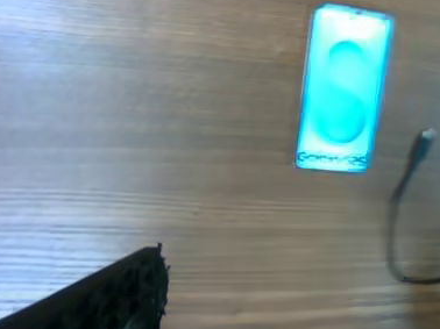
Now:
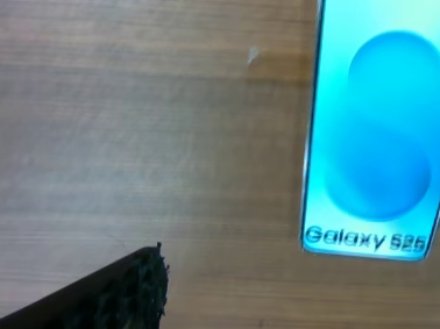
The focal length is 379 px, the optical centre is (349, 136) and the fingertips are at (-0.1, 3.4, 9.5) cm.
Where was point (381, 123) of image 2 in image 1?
[340, 88]
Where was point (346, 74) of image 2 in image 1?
[323, 62]
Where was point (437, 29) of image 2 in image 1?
[364, 41]
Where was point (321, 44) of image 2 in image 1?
[312, 46]
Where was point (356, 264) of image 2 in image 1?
[326, 178]
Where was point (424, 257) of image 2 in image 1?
[366, 169]
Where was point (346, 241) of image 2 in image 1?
[321, 159]
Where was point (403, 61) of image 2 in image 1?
[349, 56]
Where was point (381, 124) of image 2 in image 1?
[340, 89]
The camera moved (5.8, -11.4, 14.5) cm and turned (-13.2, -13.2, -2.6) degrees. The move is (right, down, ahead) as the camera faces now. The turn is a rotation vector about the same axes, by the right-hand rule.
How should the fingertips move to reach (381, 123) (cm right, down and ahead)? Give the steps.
Match in image 1: (340, 88)
Lens distortion: small
Without the rotation = (340, 88) rotated by (13.2, 13.2, 2.6) degrees = (435, -6)
Shift in y = -6 - 123 = -129 px
Pixels from centre = -6 - 136 = -142 px
Depth = (focal length × move down - pixels from centre × move ahead) / shift = (379 × (-11.4) - (-142) × 14.5) / (-129) = (-4320.6 - (-2059)) / (-129) = -2261.6 / (-129) = 17.5 cm
Right of the camera = (x - centre x) × depth / focal length = (381 - 349) × 17.5 / 379 = 1.5 cm
Down from the camera = (y - centre y) × depth / focal length = (123 - 136) × 17.5 / 379 = -0.6 cm
Offset = (right, down, depth) - fingertips = (1.5, -0.6, 17.5) - (-0.1, 3.4, 9.5) = (1.6, -4.0, 8.0) cm
Would the fingertips close on that exact spot? no
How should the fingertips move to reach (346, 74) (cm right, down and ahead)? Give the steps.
Match in image 1: (323, 62)
Lens distortion: small
Without the rotation = (323, 62) rotated by (13.2, 13.2, 2.6) degrees = (419, -36)
Shift in y = -36 - 74 = -110 px
Pixels from centre = -36 - 136 = -172 px
Depth = (focal length × move down - pixels from centre × move ahead) / shift = (379 × (-11.4) - (-172) × 14.5) / (-110) = (-4320.6 - (-2494)) / (-110) = -1826.6 / (-110) = 16.6 cm
Right of the camera = (x - centre x) × depth / focal length = (346 - 349) × 16.6 / 379 = -0.1 cm
Down from the camera = (y - centre y) × depth / focal length = (74 - 136) × 16.6 / 379 = -2.7 cm
Offset = (right, down, depth) - fingertips = (-0.1, -2.7, 16.6) - (-0.1, 3.4, 9.5) = (0.0, -6.1, 7.1) cm
Would the fingertips close on that exact spot? no
